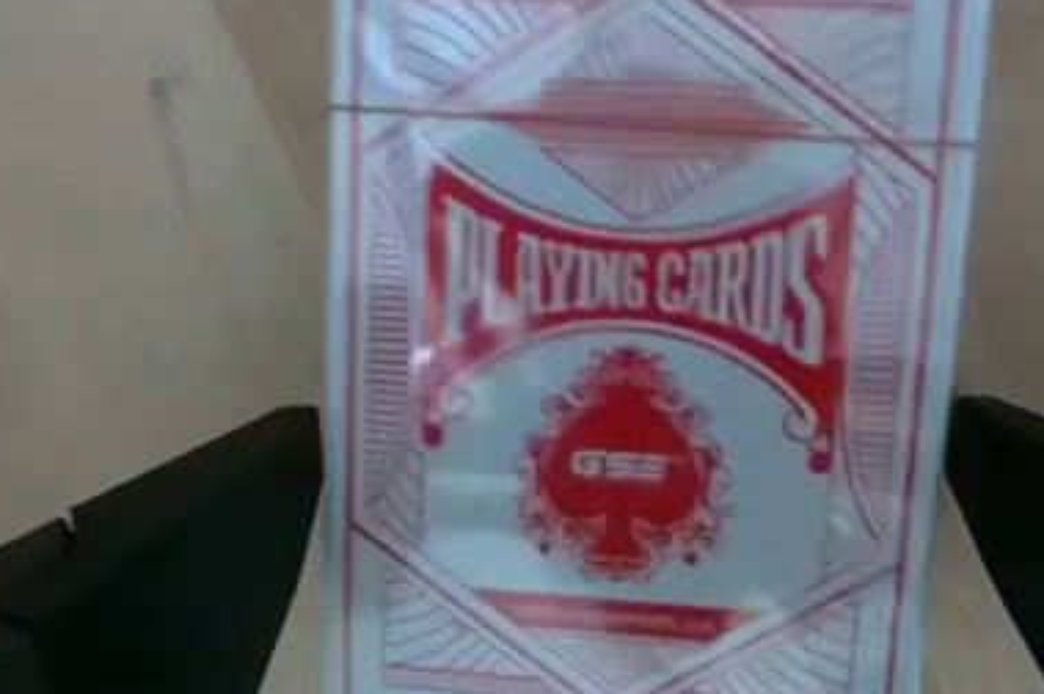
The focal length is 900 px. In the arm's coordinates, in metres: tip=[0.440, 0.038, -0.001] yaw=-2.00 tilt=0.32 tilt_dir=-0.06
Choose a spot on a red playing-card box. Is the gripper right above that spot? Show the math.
Red playing-card box: at (654, 320)
Where the gripper would land: (629, 429)
Gap right in the picture ≈ 0.003 m
Gap up in the picture ≈ 0.015 m
Picture right, in the arm's axes = (cos(yaw), sin(yaw)) = (cos(-2.00), sin(-2.00)) = (-0.416, -0.909)
Picture up, in the arm's axes = (-sin(yaw), cos(yaw)) = (0.909, -0.416)
Move = gap right × picture right + gap up × picture up = 0.003 × (-0.416, -0.909) + 0.015 × (0.909, -0.416) = (0.012, -0.009) m
Goal = tip + move = (0.440, 0.038) + (0.012, -0.009) = (0.452, 0.029) m
Length of the move = √(0.012² + (-0.009)²) = 0.015 m
Lined up (within 0.02 m)? 0.015 < 0.02, so yes
